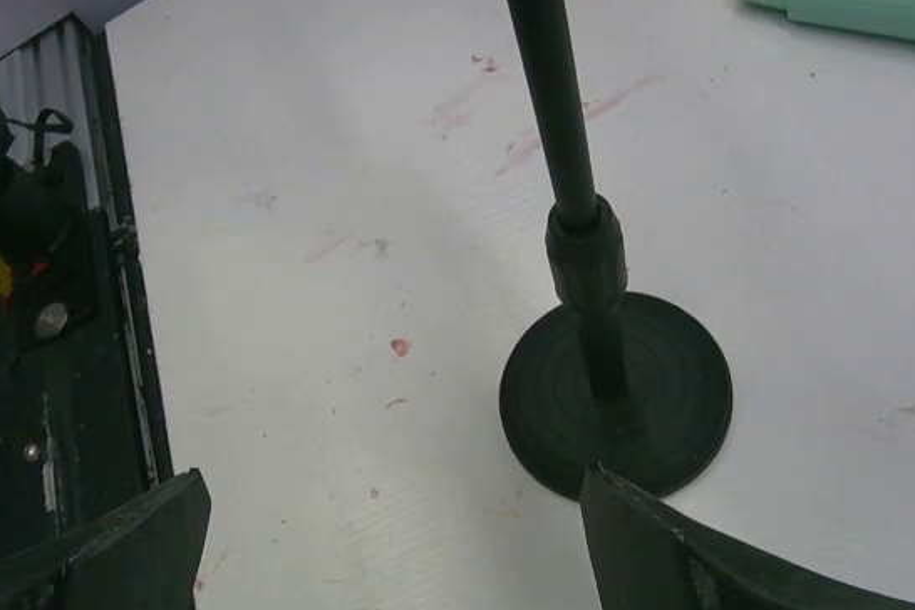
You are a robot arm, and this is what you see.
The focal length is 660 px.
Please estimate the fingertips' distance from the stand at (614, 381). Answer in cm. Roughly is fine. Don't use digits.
eighteen centimetres
